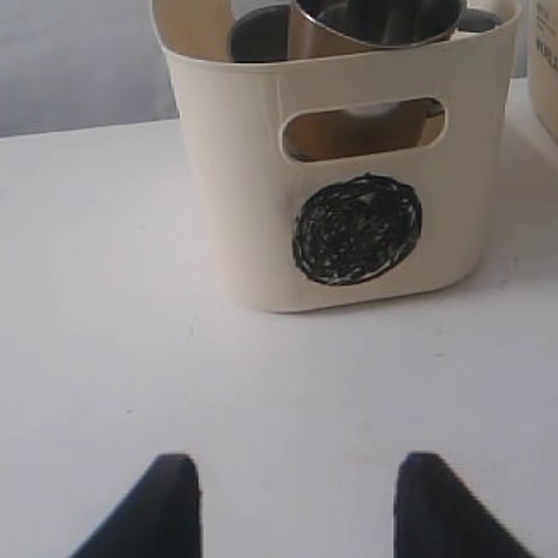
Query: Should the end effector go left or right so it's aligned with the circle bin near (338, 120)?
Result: Confirmed: right.
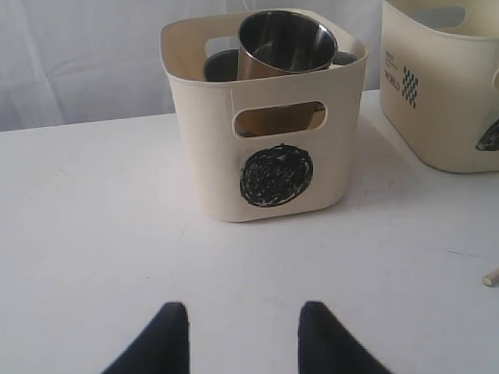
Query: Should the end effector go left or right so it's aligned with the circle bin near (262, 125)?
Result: Confirmed: right.
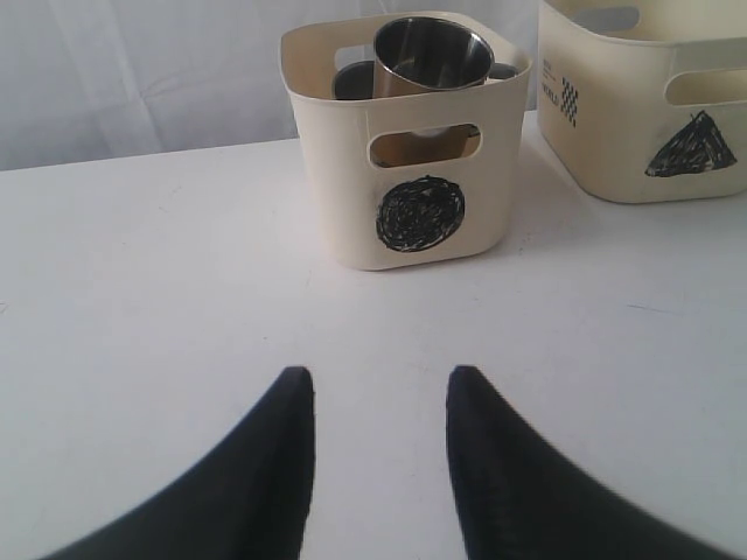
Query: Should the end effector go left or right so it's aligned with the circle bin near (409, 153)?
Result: Confirmed: right.
